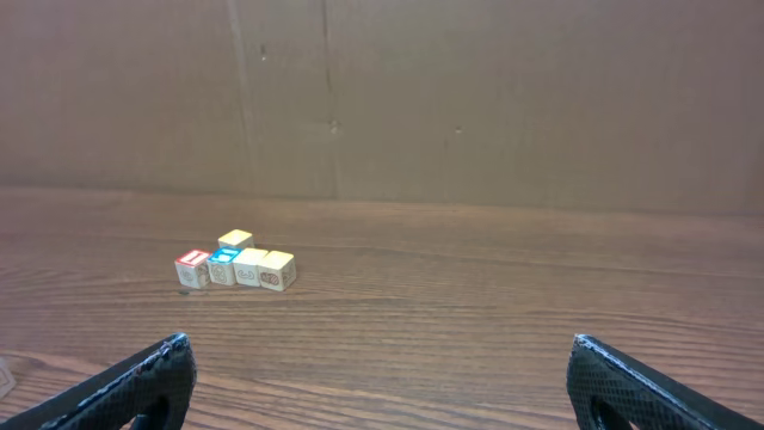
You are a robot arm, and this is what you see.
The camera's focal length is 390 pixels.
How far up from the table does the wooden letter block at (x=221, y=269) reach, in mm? 32 millimeters
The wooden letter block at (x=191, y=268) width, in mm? 35 millimeters
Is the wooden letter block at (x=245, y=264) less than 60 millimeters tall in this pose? yes
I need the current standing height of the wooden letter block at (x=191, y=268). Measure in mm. 32 millimeters
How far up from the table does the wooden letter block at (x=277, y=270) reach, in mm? 31 millimeters
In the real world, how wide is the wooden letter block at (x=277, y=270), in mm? 44 millimeters
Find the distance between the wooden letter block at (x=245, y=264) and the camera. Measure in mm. 423 millimeters
